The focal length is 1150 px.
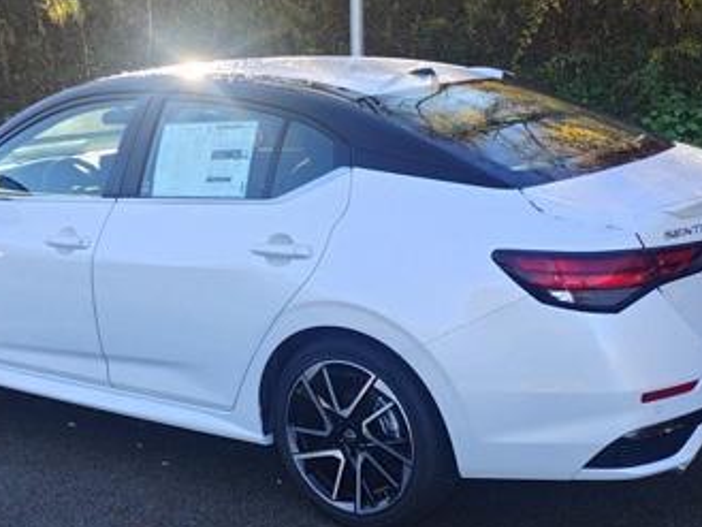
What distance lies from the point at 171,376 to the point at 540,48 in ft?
31.6

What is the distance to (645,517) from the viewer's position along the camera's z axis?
403cm

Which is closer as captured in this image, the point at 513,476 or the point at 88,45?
the point at 513,476

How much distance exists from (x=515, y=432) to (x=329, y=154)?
44.9 inches

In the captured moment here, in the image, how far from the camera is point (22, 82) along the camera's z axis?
1466cm

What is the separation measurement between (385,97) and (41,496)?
199cm

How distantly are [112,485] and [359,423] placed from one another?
1160 millimetres

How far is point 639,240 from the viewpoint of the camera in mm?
3409

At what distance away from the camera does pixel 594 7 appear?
1278 centimetres

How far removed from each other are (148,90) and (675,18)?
894 cm

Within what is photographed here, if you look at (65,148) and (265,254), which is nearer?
(265,254)

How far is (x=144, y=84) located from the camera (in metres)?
4.54

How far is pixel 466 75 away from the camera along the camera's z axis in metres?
4.69

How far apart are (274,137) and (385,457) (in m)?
1.19

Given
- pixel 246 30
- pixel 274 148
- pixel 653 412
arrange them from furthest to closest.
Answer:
pixel 246 30, pixel 274 148, pixel 653 412

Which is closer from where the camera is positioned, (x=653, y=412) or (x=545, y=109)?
(x=653, y=412)

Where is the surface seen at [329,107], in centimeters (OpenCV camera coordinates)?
(-8, -54, 402)

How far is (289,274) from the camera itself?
3.87 meters

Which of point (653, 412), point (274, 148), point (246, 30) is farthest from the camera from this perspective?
point (246, 30)

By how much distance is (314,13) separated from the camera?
14.1 metres

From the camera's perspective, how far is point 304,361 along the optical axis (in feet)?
12.8

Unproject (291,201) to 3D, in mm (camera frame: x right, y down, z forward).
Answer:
(-207, -212, 3958)

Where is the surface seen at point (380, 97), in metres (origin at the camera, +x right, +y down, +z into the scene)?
(0.11, -0.59, 4.14)
